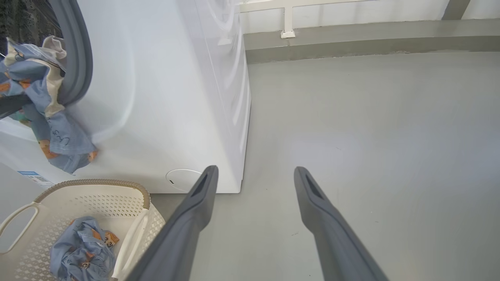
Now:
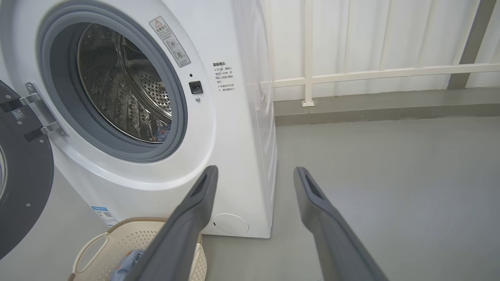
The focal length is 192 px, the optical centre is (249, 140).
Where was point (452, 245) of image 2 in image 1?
[438, 189]
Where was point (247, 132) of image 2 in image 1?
[184, 47]
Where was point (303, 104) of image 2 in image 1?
[282, 34]
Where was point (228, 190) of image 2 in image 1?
[178, 141]
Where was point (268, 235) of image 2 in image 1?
[237, 190]
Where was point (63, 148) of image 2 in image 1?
out of view
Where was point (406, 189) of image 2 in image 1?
[392, 131]
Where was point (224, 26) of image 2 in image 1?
out of view
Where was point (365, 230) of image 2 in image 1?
[346, 176]
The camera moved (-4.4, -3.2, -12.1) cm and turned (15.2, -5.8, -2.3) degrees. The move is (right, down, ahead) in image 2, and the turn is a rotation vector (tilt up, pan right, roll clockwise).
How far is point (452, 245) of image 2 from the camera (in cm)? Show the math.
In image 1: (438, 189)
Lens distortion: too large to triangulate
Depth ≈ 46.3 cm
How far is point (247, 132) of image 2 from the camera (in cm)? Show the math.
In image 1: (184, 47)
Lens distortion: small
Without the rotation = (184, 47) rotated by (-15.2, 5.8, 2.3) degrees = (212, 104)
Disparity in x = 212 - 247 = -35 px
Pixels from centre = 212 - 249 = -37 px
Depth = (focal length * move right - pixels from centre * move ahead) / disparity = (192 * (-4.4) - (-37) * (-12.1)) / (-35) = (-844.8 - 447.7) / (-35) = -1292.5 / (-35) = 36.9 cm
